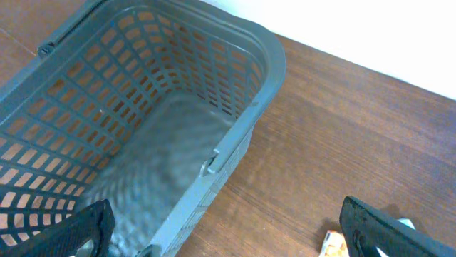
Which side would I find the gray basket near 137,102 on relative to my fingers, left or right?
left
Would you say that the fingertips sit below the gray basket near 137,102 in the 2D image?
yes
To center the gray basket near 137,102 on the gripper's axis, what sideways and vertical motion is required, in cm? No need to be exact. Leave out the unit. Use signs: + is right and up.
[-19, -9]
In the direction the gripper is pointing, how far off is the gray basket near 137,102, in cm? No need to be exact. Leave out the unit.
39
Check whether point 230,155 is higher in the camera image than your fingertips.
yes
